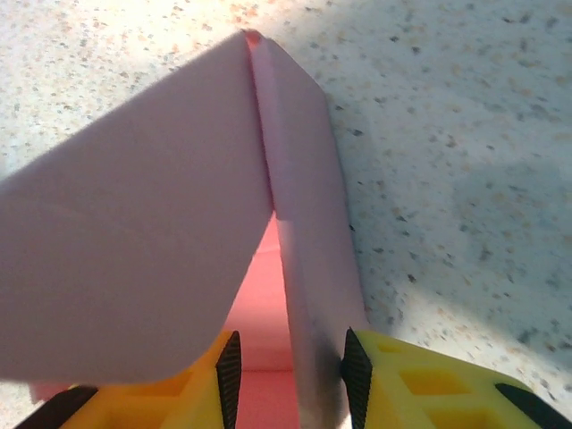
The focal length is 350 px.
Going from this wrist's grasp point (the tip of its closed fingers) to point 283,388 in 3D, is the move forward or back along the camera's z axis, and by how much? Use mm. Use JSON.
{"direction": "forward", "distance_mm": 36}

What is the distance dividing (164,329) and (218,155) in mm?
36

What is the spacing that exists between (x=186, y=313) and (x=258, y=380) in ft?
0.279

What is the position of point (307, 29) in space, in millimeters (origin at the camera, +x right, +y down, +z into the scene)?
(8, -70, 130)

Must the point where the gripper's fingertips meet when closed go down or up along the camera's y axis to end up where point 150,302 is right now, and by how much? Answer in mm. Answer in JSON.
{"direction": "up", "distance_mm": 20}

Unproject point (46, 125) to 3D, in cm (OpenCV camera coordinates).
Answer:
(-15.5, -6.0, 22.4)

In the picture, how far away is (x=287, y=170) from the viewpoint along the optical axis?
0.286ft

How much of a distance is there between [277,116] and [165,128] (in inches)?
1.24

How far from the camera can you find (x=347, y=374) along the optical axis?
3.52 inches

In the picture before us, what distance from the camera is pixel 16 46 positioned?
0.782ft

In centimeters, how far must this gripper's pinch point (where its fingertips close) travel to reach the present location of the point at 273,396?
4.5

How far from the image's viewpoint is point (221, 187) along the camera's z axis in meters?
0.075

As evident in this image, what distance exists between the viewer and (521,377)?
10.1 cm

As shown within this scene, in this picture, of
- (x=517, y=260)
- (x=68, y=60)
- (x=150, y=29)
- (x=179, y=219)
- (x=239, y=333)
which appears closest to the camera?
(x=179, y=219)

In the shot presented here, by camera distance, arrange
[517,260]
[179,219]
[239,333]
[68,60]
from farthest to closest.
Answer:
[68,60] → [239,333] → [517,260] → [179,219]

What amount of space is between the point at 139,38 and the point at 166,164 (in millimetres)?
148

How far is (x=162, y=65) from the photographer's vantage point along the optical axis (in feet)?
0.554

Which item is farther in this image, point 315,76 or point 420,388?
point 315,76

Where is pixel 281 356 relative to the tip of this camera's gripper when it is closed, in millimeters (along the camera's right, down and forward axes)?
(-3, 20, 44)

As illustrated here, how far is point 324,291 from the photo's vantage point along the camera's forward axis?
0.095 meters

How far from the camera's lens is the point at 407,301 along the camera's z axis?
0.381 ft

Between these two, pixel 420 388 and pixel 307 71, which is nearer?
pixel 420 388

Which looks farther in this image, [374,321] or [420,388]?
[374,321]

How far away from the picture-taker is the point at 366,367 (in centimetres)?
7.0

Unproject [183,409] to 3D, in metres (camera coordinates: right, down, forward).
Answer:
(-0.016, 0.030, 0.055)

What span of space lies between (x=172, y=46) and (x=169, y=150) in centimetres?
12.6
